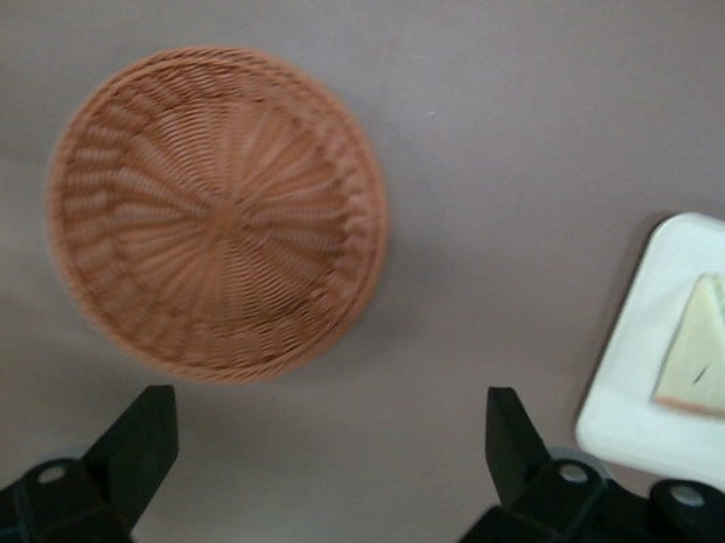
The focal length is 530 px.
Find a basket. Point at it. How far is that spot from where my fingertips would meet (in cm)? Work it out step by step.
Where the fingertips would meet: pixel (335, 394), depth ≈ 16.3 cm
Basket: pixel (215, 210), depth ≈ 49.7 cm
Ahead = object depth − fingertip depth = 49.7 − 16.3 = 33.4 cm
Right of the fingertips ≈ -13.8 cm
Down from the fingertips ≈ -6.6 cm
Distance = √(ahead² + right² + down²) = √(33.4² + (-13.8)² + (-6.6)²) = 36.7 cm
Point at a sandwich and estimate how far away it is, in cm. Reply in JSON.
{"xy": [720, 354], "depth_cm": 53.3}
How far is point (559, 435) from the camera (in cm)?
55.2
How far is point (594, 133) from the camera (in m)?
0.50
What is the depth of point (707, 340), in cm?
53.2
